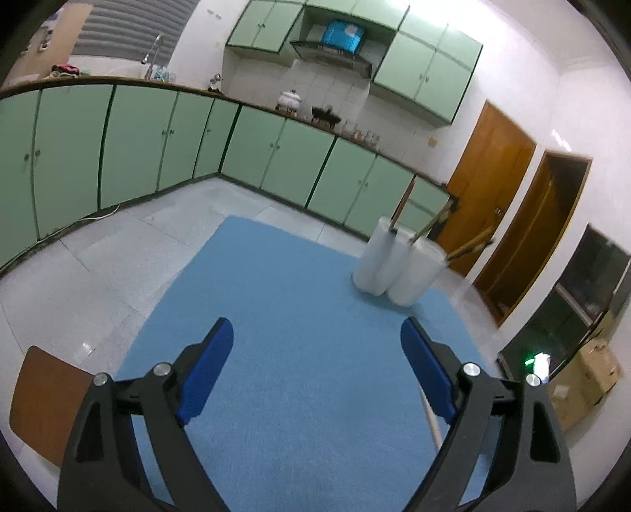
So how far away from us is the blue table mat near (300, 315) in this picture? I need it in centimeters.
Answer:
32 centimeters
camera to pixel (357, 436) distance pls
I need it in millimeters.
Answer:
195 millimeters
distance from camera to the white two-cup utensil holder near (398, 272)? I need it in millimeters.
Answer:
424 millimeters
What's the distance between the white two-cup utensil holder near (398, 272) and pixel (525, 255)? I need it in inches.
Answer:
121 inches
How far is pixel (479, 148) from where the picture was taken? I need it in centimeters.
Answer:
205 centimeters
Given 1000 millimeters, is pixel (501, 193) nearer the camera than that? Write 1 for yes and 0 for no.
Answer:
0
